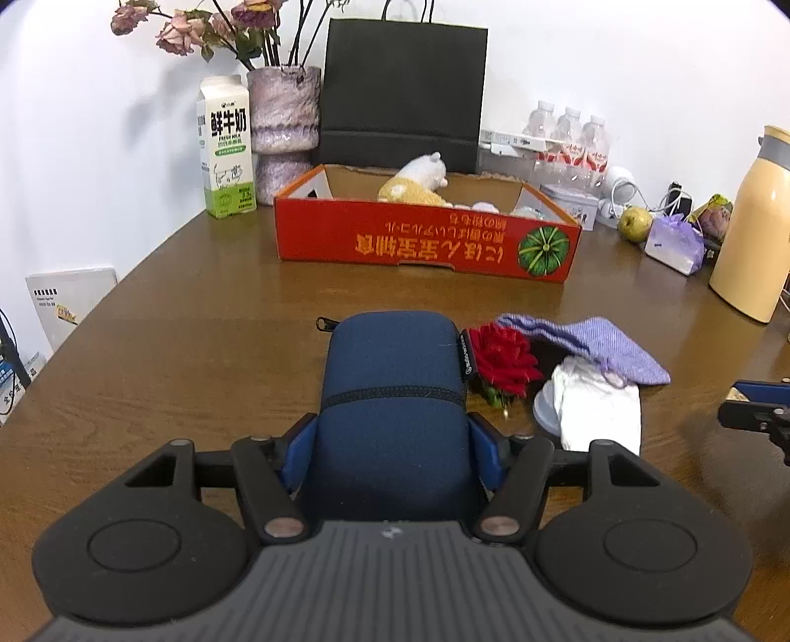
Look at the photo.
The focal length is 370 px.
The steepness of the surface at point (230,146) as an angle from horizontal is 89 deg.
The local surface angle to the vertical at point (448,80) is 1 deg.
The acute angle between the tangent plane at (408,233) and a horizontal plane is 88 deg.
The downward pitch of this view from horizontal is 33 deg.
